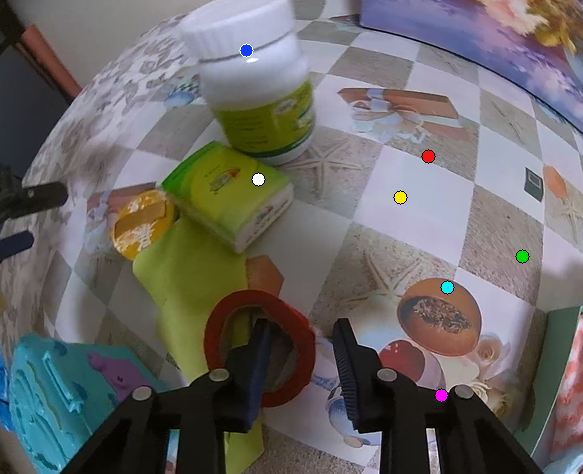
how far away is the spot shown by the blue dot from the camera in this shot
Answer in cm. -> 8.4 cm
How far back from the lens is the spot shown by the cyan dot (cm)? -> 12.0 cm
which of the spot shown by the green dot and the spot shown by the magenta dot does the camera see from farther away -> the spot shown by the green dot
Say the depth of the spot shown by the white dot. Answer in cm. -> 13.2 cm
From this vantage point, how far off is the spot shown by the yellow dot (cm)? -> 14.2 cm
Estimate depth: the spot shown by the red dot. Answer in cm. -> 14.8 cm
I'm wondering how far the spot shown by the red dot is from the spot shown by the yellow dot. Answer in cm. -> 4.0 cm
